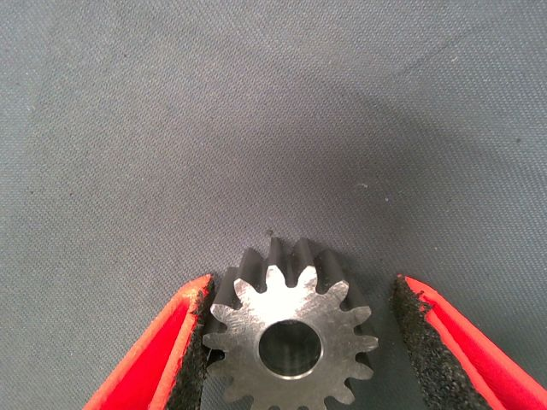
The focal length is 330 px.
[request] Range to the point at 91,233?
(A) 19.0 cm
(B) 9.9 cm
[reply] (B) 9.9 cm
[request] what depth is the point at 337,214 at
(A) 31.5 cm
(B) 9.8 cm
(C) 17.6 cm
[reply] (B) 9.8 cm
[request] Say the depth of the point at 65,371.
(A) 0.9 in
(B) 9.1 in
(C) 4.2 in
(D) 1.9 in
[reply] (C) 4.2 in
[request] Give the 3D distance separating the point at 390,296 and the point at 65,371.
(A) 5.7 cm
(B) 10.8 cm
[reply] (B) 10.8 cm
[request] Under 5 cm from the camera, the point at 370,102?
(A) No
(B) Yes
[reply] (A) No
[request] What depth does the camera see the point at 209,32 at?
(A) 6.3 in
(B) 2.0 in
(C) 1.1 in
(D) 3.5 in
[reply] (D) 3.5 in
